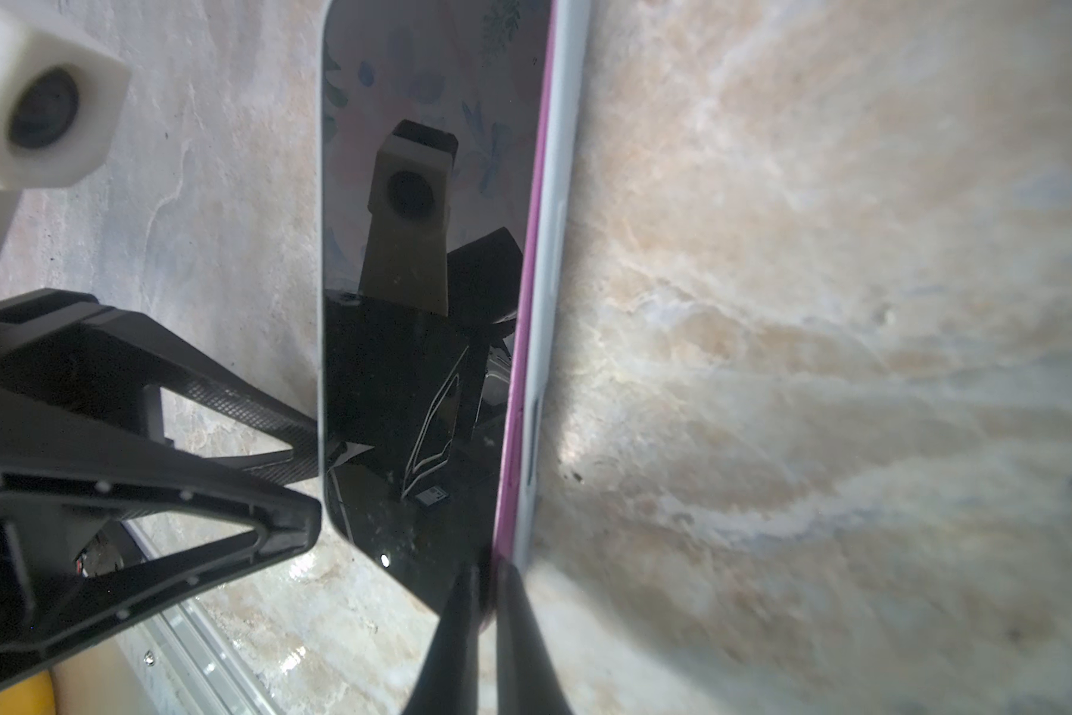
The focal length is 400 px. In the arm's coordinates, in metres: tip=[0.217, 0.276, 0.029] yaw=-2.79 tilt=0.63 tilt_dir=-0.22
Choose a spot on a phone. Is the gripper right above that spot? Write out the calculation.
Phone: pixel (448, 80)
Where the gripper would land: (507, 559)
Offset right in the picture: about -0.016 m
Offset up in the picture: about 0.111 m
Picture right, in the arm's axes = (cos(yaw), sin(yaw)) = (cos(-2.79), sin(-2.79)) = (-0.939, -0.344)
Picture up, in the arm's axes = (-sin(yaw), cos(yaw)) = (0.344, -0.939)
Move = offset right * picture right + offset up * picture up = -0.016 * (-0.939, -0.344) + 0.111 * (0.344, -0.939) = (0.053, -0.099) m
Target = tip + move = (0.217, 0.276) + (0.053, -0.099) = (0.270, 0.177) m
Length of the move = sqrt(0.053^2 + (-0.099)^2) = 0.112 m
Lined up (within 0.02 m)? 0.112 >= 0.02, so no
